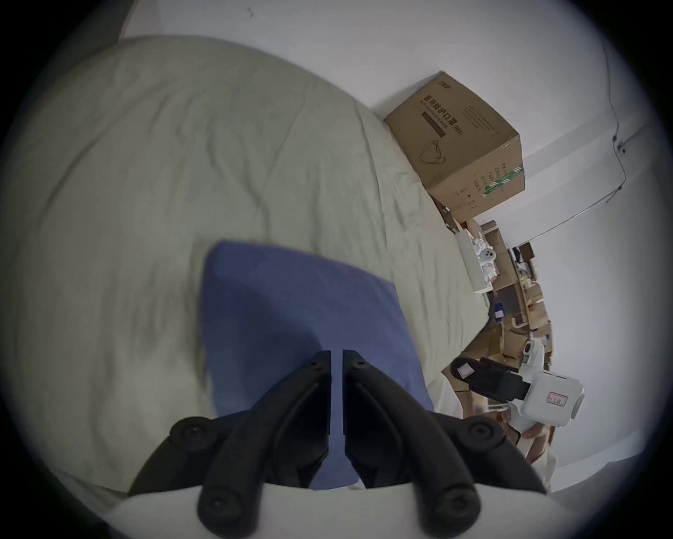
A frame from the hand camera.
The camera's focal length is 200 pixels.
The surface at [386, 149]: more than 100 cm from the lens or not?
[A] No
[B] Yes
[A] No
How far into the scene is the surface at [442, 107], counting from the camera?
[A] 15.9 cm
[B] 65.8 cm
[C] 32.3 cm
[B] 65.8 cm
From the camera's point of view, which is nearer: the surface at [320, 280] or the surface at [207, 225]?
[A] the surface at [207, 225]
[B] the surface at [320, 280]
[A] the surface at [207, 225]
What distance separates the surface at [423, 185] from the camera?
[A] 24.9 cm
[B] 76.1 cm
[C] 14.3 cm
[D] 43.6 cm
[B] 76.1 cm
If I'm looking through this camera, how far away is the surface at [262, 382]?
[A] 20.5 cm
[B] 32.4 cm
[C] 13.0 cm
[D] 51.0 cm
[C] 13.0 cm
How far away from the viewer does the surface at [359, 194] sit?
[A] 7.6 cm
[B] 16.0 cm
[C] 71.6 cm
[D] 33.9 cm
[D] 33.9 cm
